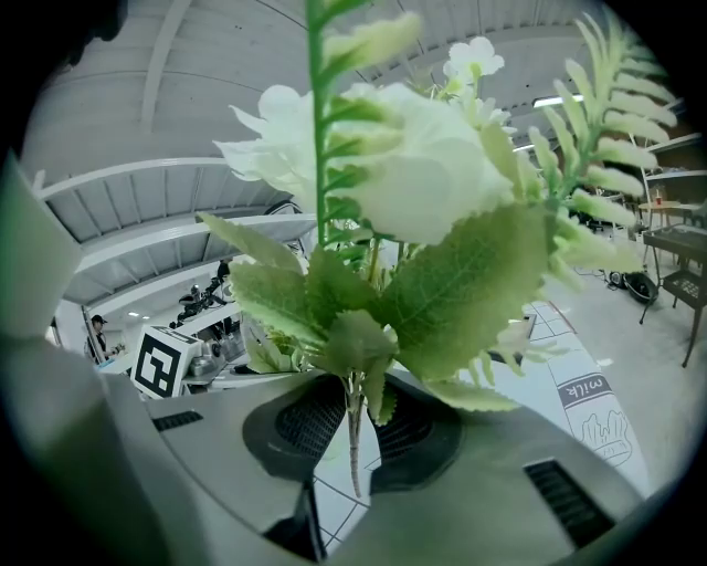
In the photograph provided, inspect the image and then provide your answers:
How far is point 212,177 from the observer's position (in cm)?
77.1

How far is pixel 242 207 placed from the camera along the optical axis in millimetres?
1295

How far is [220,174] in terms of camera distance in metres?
0.785

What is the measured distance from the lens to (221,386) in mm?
122

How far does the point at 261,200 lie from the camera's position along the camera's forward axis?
1361 millimetres

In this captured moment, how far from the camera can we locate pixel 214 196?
37.39 inches

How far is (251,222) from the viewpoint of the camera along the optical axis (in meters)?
0.819

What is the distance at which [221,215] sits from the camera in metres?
1.145

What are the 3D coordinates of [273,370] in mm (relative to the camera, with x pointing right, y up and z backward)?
(-91, -100, -164)

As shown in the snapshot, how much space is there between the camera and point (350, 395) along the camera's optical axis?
0.095 metres
